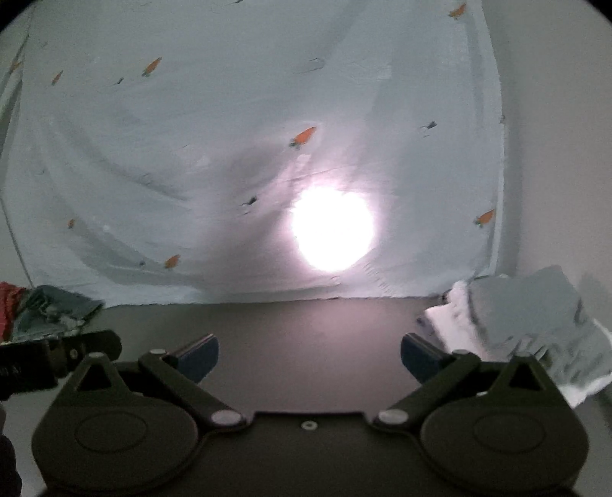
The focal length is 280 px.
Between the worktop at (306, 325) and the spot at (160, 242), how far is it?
45.0 centimetres
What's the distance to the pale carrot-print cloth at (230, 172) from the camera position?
62.0 centimetres
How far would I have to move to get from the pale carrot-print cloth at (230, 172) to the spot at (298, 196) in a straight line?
17.2 centimetres
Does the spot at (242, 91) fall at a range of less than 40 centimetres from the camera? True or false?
False
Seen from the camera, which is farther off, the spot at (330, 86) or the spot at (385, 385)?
The spot at (330, 86)
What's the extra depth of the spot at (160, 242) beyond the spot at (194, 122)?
12.1 centimetres
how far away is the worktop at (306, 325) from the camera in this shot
64.3 centimetres
